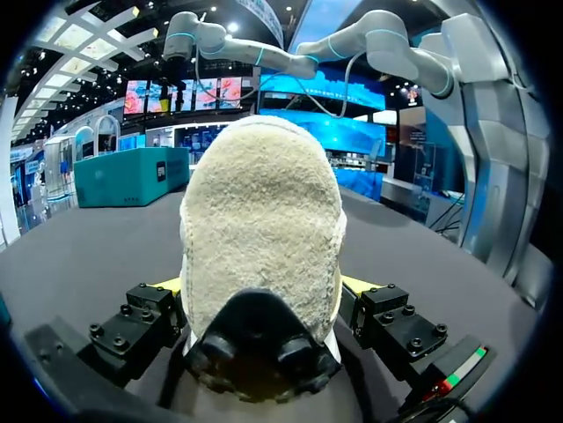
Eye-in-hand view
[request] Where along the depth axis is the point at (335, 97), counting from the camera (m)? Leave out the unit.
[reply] 2.13
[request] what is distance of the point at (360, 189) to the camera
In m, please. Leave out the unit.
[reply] 2.47
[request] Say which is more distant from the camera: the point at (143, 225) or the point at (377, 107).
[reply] point at (377, 107)
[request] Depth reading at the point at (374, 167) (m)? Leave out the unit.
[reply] 2.55
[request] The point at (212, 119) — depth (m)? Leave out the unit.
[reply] 4.60
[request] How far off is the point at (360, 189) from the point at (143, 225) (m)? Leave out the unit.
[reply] 2.66
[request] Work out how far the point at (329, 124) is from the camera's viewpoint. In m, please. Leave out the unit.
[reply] 2.34
